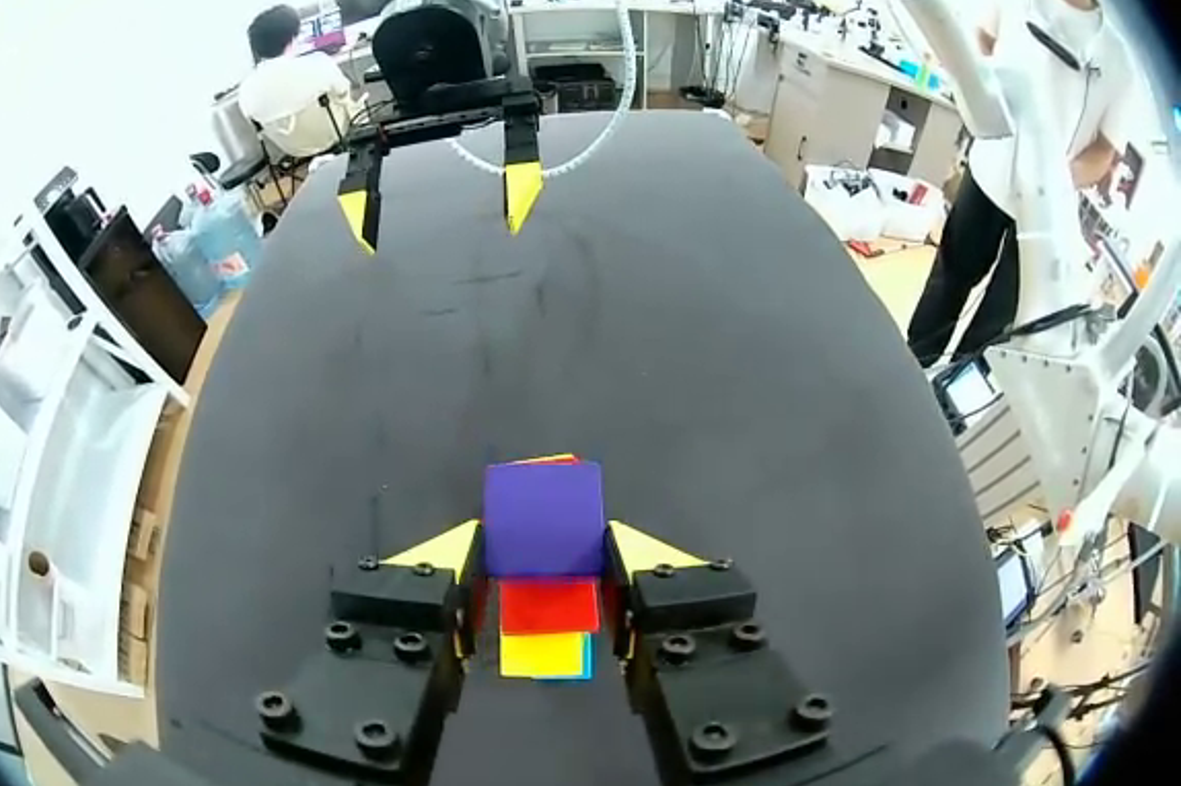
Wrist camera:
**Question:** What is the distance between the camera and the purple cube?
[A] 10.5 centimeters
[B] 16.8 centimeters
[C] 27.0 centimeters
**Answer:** A

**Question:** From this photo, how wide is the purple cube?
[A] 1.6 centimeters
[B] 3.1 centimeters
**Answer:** B

